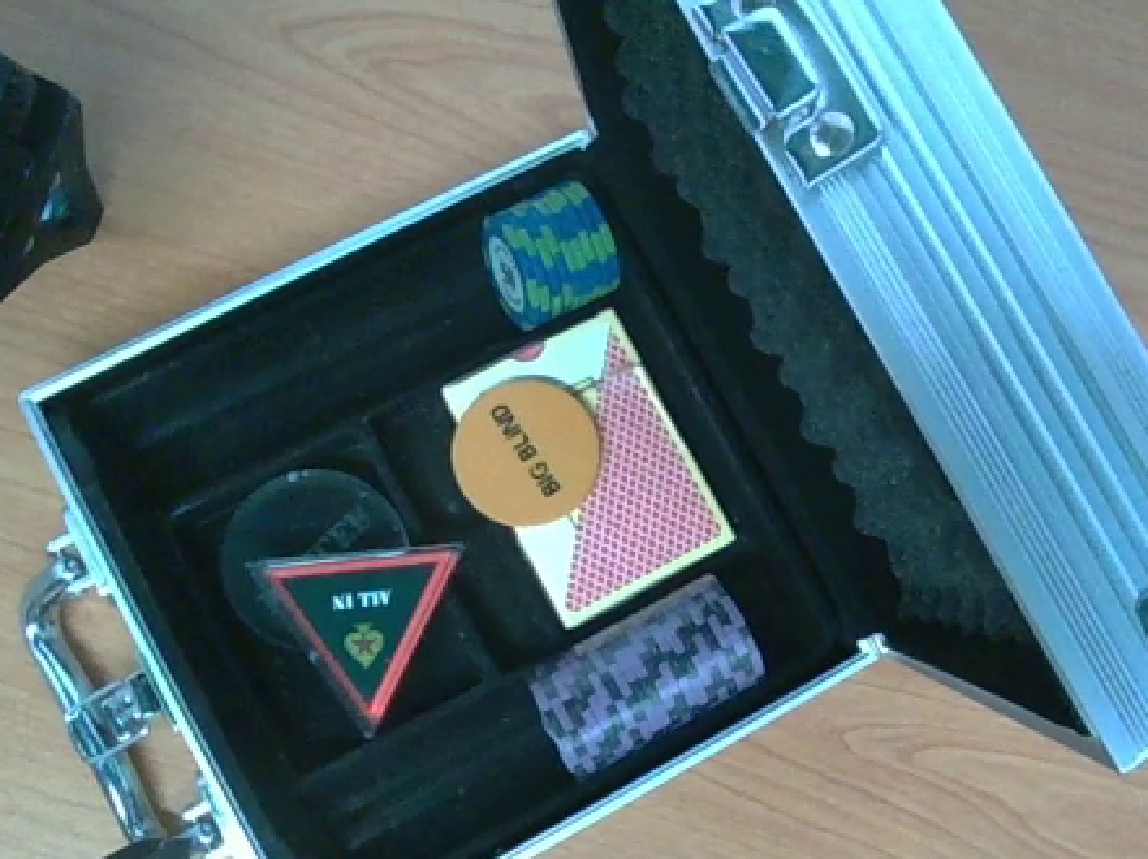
Between the orange disc at 527,443 and the case at 967,485, the greater distance from the camera belongs to the orange disc.
In camera coordinates, the black-red triangle at 360,607 has a depth of 335 mm.
Edge to edge, the orange disc at 527,443 spans 49 mm.
